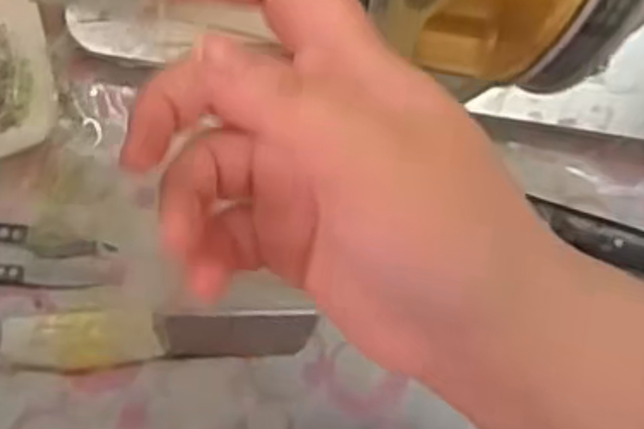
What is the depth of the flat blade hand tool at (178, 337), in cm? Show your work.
Edge pixels: (0, 345), (315, 325)
Real size parallel to the image plane ~ 12.3 cm
Size in pixels = sqrt((315 - 0)**2 + (345 - 325)**2) = 316 px
Focal length ~ 960 px
Distance = focal length * real size / size in pixels = 960 * 12.3 / 316 = 37.4 cm
